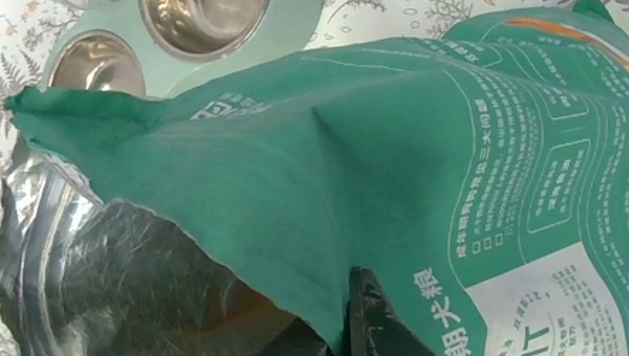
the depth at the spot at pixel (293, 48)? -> Around 20.8 in.
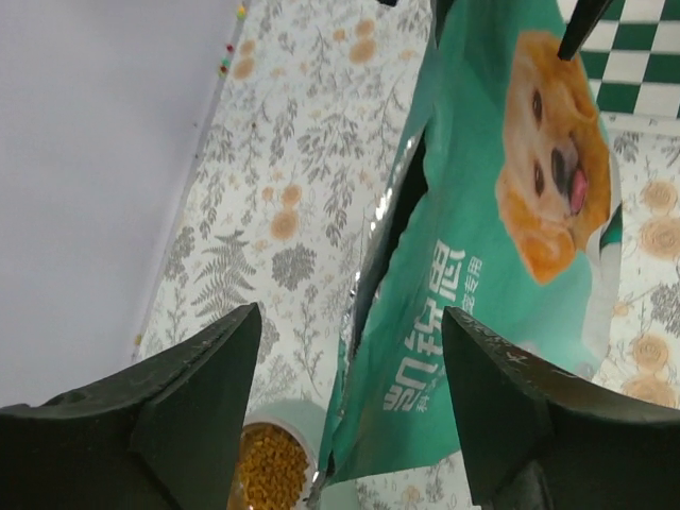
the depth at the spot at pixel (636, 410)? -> Around 2.6 in.
